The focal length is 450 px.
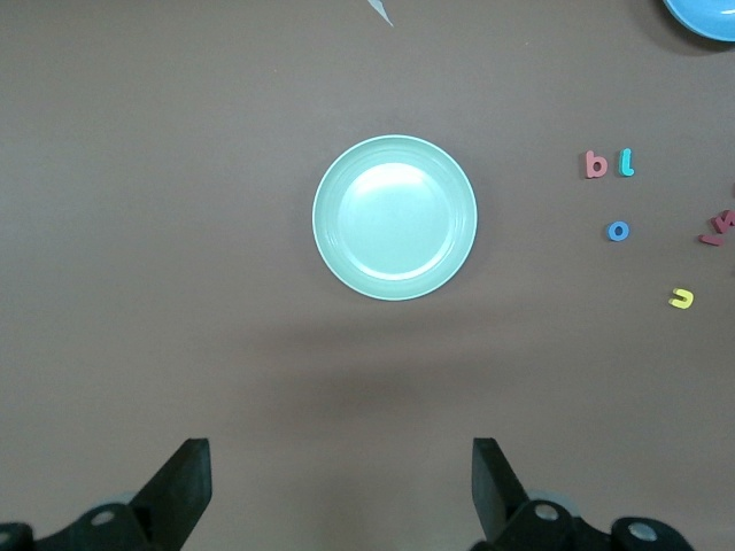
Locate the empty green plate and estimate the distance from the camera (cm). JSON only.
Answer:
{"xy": [394, 217], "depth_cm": 55.4}

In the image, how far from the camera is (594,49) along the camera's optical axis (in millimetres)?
528

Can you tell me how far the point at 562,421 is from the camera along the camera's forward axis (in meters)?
0.596

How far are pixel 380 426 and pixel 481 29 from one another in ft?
1.693

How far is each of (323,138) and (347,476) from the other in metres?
0.451

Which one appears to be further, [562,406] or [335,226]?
[562,406]

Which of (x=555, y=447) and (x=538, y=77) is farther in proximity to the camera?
(x=555, y=447)

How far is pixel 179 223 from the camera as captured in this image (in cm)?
56.5

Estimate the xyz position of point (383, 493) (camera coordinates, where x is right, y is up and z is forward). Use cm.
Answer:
(1.7, -29.5, 61.4)

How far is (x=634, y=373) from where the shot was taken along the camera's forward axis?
58.5 cm

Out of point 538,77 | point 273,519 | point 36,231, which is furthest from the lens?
point 273,519

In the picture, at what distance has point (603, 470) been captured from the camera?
605mm

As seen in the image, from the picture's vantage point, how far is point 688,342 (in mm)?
578

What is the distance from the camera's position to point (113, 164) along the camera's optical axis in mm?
555

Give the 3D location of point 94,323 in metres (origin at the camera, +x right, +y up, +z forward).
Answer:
(-0.366, -0.057, 0.585)

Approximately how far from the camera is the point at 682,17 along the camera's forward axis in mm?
506

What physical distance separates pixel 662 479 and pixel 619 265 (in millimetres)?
306

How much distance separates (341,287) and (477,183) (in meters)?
0.215
